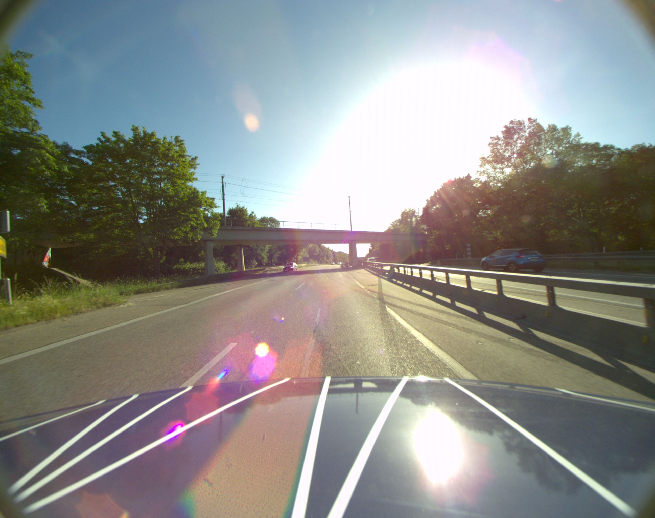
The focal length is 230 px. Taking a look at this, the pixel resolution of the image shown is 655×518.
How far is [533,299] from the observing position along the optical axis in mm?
6568

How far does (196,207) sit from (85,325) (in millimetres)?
17816

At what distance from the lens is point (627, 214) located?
26407 mm

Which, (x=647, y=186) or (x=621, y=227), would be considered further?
(x=621, y=227)

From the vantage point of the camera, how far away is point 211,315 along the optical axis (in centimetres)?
738

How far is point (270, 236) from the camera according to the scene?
32.8 m

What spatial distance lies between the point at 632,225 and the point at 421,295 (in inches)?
1598

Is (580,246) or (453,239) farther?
(453,239)

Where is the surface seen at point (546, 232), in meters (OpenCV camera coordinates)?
(32.62, -4.36, 34.45)

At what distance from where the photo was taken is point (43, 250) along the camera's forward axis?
23469mm

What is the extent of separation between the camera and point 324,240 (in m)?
41.3

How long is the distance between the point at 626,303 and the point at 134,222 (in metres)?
27.2

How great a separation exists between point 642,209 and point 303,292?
1558 inches

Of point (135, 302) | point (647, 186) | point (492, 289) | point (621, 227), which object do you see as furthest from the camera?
point (621, 227)

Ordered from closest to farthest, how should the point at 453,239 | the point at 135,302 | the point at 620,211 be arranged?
1. the point at 135,302
2. the point at 620,211
3. the point at 453,239

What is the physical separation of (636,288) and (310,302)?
36.7 feet

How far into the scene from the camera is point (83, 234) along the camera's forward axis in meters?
17.9

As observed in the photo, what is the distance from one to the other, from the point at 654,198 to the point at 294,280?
38220 millimetres

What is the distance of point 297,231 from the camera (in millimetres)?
35490

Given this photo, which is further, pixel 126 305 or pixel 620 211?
pixel 620 211

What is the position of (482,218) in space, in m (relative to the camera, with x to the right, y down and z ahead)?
(26.44, -7.49, 39.72)

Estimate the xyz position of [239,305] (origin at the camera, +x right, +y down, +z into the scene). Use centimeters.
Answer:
(-348, 170, 893)

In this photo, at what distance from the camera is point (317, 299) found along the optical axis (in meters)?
9.66
